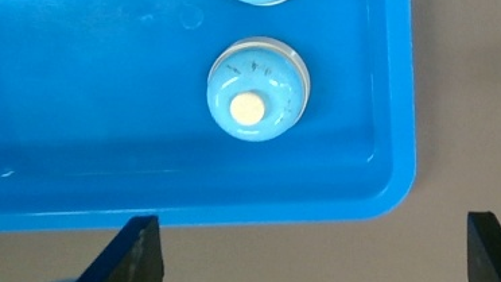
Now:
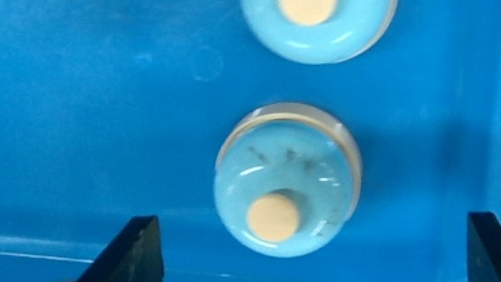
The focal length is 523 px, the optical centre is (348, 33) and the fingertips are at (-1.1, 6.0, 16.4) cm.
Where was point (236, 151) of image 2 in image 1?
[219, 70]
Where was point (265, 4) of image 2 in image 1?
out of view
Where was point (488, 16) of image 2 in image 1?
out of view
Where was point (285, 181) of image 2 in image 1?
[252, 84]
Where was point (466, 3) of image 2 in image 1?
out of view
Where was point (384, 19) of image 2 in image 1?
out of view
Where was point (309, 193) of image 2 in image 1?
[269, 91]
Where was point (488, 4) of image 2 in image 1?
out of view
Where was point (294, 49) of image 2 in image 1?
out of view
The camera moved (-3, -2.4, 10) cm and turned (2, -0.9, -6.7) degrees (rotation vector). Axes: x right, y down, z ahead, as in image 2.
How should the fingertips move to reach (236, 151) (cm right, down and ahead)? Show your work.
In image 1: (219, 70)
Lens distortion: small
Corrected for the turn = (219, 70) rotated by (-2, 0.9, 6.7) degrees = (223, 73)
Disparity in y = 73 − 151 = -78 px
Pixels from centre = 73 − 33 = 40 px
Depth = (focal length × move down − pixels from centre × move ahead) / disparity = (523 × (-2.4) − 40 × 10) / (-78) = (-1255.2 − 400) / (-78) = -1655.2 / (-78) = 21.2 cm
Right of the camera = (x − centre x) × depth / focal length = (236 − 348) × 21.2 / 523 = -4.5 cm
Down from the camera = (y − centre y) × depth / focal length = (151 − 33) × 21.2 / 523 = 4.8 cm
Offset = (right, down, depth) − fingertips = (-4.5, 4.8, 21.2) − (-1.1, 6.0, 16.4) = (-3.4, -1.2, 4.8) cm
If I closed now, would that point be between the fingertips? no
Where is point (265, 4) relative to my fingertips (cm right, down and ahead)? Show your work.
In image 1: out of view, so can't triangulate
Estimated depth ≈ 19.1 cm
Right of the camera = (x − centre x) × depth / focal length = (265 − 348) × 19.1 / 523 = -3.0 cm
Down from the camera = (y − centre y) × depth / focal length = (4 − 33) × 19.1 / 523 = -1.1 cm
Offset = (right, down, depth) − fingertips = (-3.0, -1.1, 19.1) − (-1.1, 6.0, 16.4) = (-1.9, -7.1, 2.7) cm
If I closed now, would that point be between the fingertips? no
